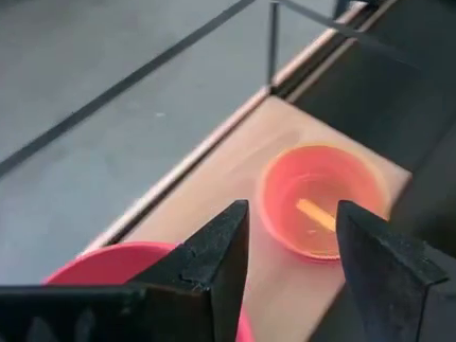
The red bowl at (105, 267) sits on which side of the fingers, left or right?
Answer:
Left
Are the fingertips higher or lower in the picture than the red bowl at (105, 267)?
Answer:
Higher
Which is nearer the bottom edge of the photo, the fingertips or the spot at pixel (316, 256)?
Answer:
The spot at pixel (316, 256)
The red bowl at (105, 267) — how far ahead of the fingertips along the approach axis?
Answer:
8.7 centimeters
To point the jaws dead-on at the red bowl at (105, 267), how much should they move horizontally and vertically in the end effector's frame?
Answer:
Left by 11.3 centimeters, down by 9.0 centimeters
